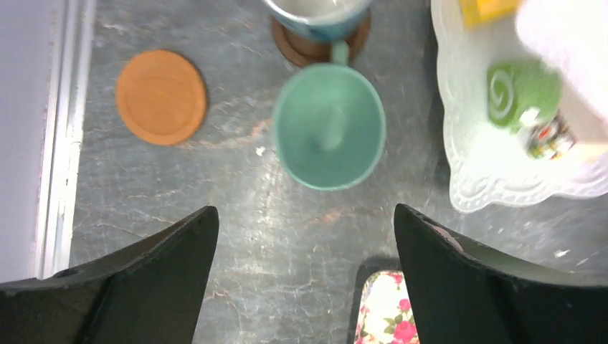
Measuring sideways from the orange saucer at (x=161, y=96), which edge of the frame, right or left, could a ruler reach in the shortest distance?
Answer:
left
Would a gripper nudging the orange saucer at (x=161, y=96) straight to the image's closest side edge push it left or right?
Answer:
left
